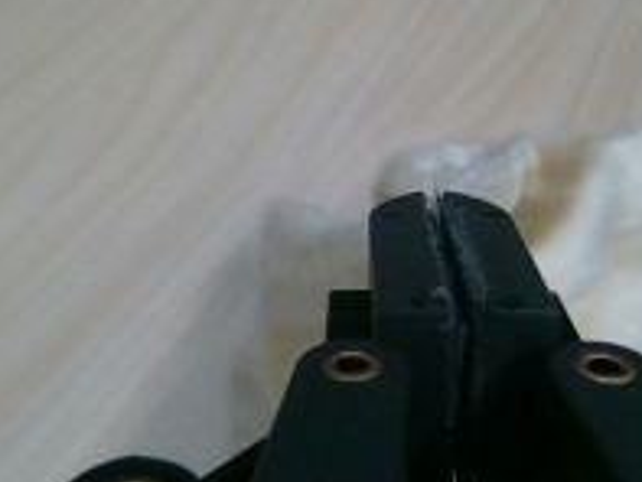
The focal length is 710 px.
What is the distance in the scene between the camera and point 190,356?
20.7 centimetres

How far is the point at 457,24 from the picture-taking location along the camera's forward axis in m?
0.284

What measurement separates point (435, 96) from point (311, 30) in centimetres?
5.8

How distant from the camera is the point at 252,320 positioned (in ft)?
0.697

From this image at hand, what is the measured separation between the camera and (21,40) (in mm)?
275

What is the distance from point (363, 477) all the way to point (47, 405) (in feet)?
0.535

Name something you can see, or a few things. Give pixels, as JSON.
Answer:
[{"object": "cloth", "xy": [633, 223]}]

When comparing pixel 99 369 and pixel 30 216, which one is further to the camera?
pixel 30 216

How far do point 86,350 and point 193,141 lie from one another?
81mm

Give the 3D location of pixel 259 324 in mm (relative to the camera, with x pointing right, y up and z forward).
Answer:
(-18, -24, 211)

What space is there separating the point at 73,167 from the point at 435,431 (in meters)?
0.193

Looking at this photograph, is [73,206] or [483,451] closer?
[483,451]

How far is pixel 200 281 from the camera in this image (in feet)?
0.721

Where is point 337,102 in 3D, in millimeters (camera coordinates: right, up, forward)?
(6, 51, 260)

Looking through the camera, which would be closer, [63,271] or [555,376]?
[555,376]

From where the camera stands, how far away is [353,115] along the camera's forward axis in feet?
0.842

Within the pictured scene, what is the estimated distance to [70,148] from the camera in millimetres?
247

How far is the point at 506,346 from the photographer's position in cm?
7.9
